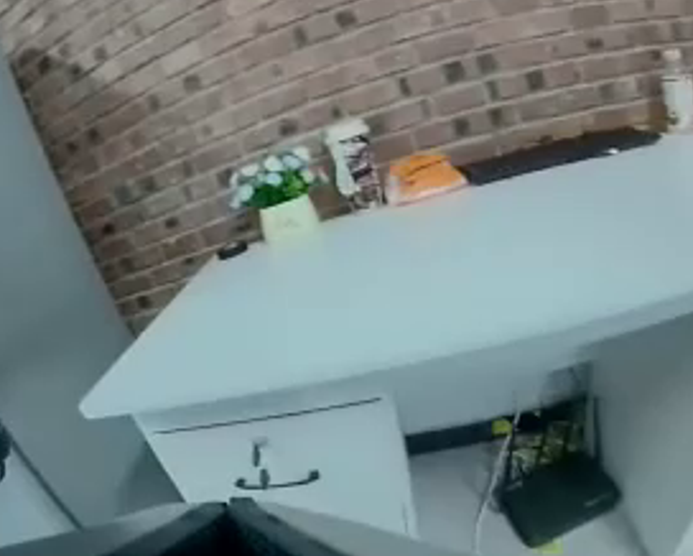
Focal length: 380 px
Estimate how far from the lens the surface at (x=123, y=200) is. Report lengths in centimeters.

85.9

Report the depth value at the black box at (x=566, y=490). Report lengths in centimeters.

81.6

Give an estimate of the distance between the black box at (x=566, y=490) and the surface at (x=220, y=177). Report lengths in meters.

1.086

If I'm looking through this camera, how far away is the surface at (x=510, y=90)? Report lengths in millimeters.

822

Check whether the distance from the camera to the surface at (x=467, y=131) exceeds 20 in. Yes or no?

yes

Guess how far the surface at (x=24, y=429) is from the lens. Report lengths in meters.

0.488

